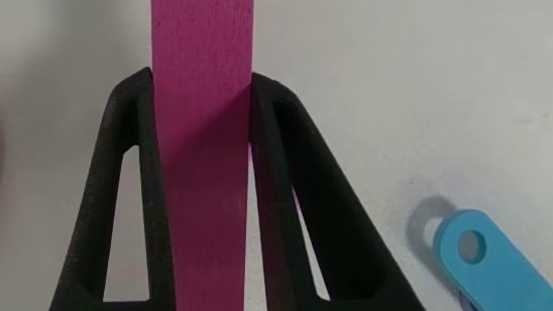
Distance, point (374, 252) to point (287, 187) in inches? 0.7
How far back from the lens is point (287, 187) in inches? 3.9
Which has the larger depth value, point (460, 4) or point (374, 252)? point (460, 4)
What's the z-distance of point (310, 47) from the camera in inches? 7.7
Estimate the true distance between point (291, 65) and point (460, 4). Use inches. 2.4
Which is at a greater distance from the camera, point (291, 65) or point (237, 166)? point (291, 65)
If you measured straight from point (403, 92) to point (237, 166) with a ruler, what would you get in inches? 3.8
